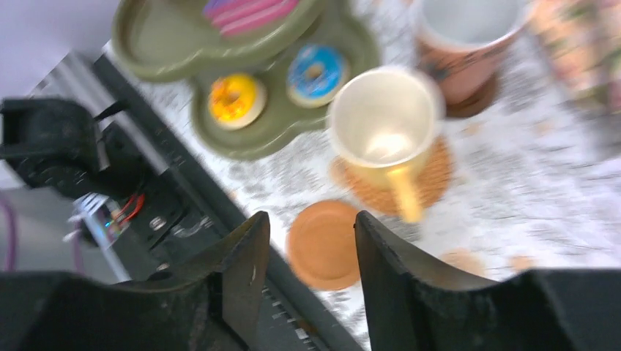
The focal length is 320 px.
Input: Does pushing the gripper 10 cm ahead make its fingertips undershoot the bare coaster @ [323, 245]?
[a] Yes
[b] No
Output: b
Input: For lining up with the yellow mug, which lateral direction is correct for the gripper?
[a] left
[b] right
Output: b
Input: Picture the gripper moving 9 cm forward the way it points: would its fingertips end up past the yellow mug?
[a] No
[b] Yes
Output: a
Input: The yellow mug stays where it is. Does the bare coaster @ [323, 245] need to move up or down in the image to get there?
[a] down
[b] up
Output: b
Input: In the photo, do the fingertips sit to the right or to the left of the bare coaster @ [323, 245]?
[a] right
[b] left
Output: b
